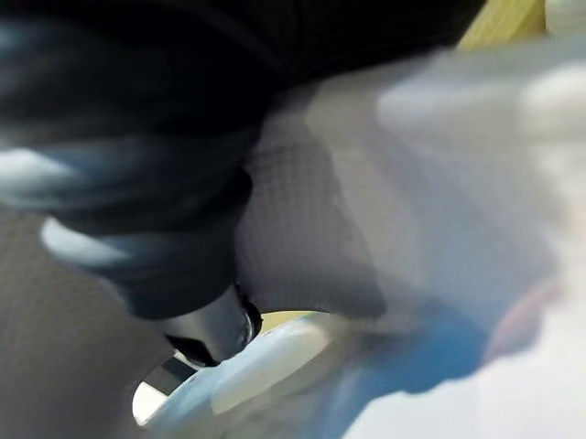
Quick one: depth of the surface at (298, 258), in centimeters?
It's 9.0 cm away.
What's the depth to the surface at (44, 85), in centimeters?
Close to 3.7 cm.
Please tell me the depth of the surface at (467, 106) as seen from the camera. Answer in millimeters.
I'd estimate 51 mm.
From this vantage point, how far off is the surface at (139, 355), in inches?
It's roughly 3.2 in from the lens.
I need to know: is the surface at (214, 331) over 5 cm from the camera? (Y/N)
Y
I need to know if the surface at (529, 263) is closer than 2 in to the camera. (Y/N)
N
